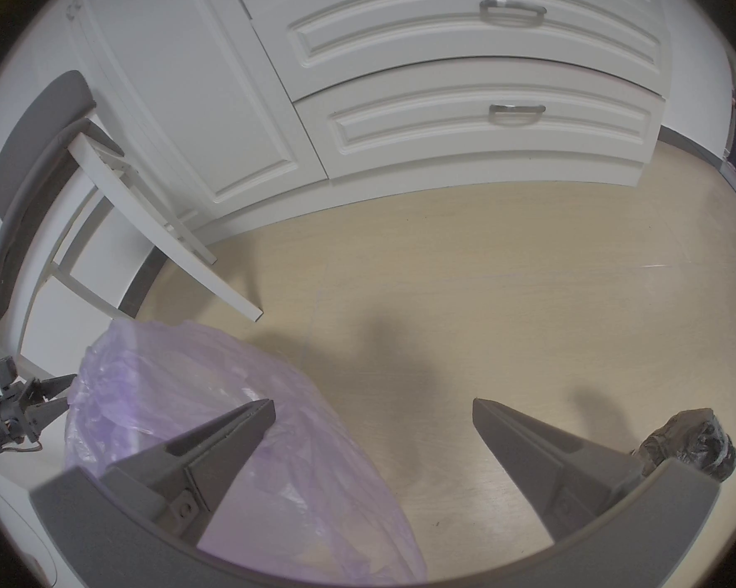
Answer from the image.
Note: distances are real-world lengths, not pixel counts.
the spot at 530,176 distance from the spot at 436,199 ... 230 mm
the spot at 530,176 observed depth ... 373 mm
the spot at 414,260 distance to camera ... 360 mm
the spot at 469,275–the spot at 414,260 distance ... 95 mm
